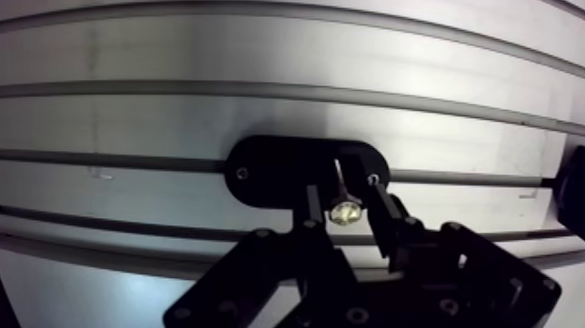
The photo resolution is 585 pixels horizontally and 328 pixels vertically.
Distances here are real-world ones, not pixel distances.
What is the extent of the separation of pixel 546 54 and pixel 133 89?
0.307 metres

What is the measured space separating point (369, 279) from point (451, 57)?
0.168 metres

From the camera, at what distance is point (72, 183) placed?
0.216 meters

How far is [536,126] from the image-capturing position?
22.9 cm

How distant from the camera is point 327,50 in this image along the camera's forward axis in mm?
201

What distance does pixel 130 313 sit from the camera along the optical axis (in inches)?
9.42

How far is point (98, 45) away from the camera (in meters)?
0.190

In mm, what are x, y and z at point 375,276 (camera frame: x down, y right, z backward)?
(85, 63, -248)

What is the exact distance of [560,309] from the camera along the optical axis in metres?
0.280

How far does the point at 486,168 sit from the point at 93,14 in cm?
29.8

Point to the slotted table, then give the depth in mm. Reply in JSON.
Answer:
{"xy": [263, 47], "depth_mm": 199}

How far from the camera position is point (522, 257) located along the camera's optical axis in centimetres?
26.4

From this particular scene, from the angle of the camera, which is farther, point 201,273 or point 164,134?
point 201,273

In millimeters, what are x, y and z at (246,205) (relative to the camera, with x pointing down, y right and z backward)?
(28, -30, -228)

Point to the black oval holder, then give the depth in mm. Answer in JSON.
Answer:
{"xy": [272, 169], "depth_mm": 210}

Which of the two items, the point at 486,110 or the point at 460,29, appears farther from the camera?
the point at 486,110

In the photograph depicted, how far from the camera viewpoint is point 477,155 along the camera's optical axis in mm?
228

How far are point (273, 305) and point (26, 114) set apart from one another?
0.232m
